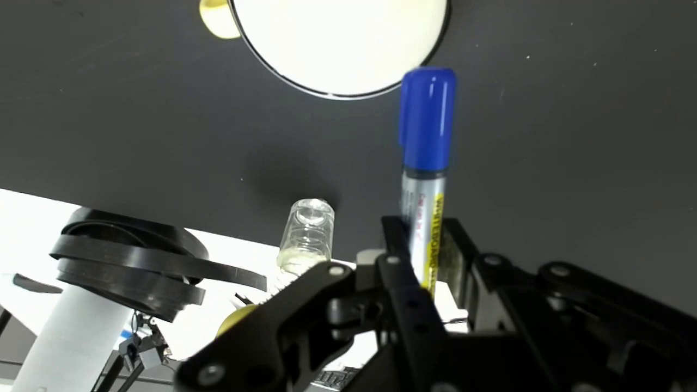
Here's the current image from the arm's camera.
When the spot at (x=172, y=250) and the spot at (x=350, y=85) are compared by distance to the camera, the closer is the spot at (x=350, y=85).
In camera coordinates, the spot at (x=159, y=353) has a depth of 88.8 centimetres.
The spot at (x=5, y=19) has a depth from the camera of 29.4 centimetres.
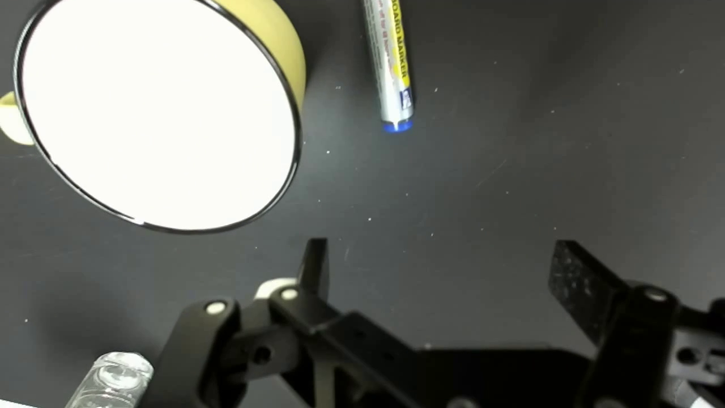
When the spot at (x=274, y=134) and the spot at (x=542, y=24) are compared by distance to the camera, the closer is the spot at (x=274, y=134).
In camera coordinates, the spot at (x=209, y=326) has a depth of 10.0 centimetres.
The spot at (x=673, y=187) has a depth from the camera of 27.7 centimetres.
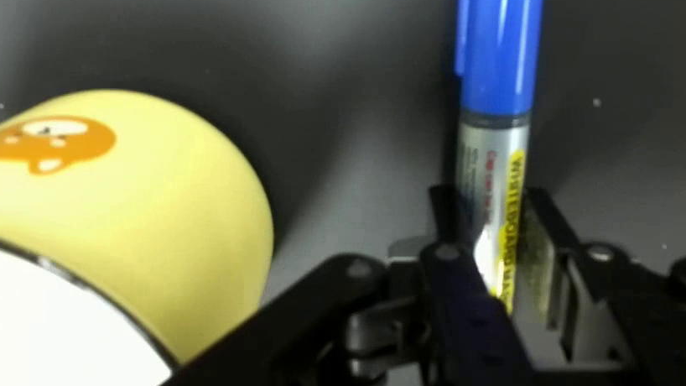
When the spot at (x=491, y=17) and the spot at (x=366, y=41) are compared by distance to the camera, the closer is the spot at (x=491, y=17).
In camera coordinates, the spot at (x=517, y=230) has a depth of 16.3 centimetres.
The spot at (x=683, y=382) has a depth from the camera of 8.2 centimetres.
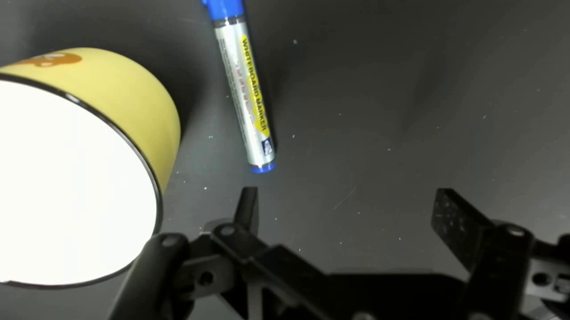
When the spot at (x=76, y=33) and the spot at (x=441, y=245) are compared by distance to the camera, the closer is the spot at (x=76, y=33).
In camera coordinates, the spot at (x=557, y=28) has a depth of 20.8 centimetres.
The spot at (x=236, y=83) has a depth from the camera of 18.3 centimetres.
